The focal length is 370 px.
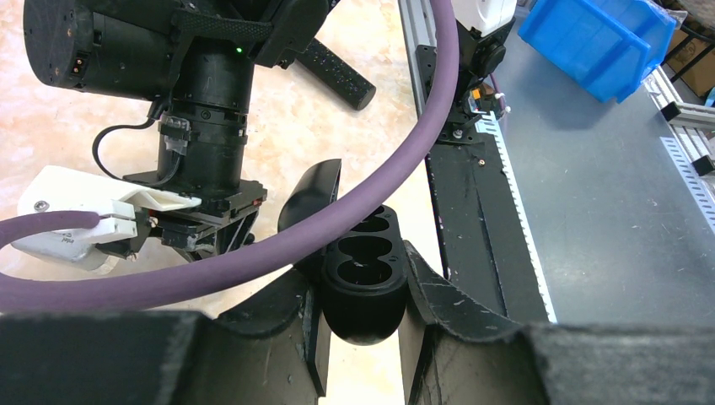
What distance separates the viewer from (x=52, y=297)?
72mm

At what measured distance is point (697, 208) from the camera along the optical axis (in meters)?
0.58

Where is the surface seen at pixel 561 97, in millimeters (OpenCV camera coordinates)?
(350, -185, 638)

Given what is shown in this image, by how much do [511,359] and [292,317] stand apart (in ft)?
0.16

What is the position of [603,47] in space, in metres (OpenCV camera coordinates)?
(0.401, -0.259, 0.603)

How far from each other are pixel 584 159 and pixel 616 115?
163mm

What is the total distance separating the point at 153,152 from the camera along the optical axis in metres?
0.40

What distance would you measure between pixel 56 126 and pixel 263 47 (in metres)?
0.32

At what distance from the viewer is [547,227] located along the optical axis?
48.7cm

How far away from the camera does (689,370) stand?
0.102ft

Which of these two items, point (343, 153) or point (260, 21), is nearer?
point (260, 21)

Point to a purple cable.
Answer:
(445,85)

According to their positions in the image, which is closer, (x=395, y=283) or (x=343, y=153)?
(x=395, y=283)

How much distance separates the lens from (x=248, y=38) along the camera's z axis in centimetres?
21.2

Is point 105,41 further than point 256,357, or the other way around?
point 105,41

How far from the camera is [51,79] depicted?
0.18 meters

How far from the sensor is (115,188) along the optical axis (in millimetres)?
179

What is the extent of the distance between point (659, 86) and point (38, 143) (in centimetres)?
103.3
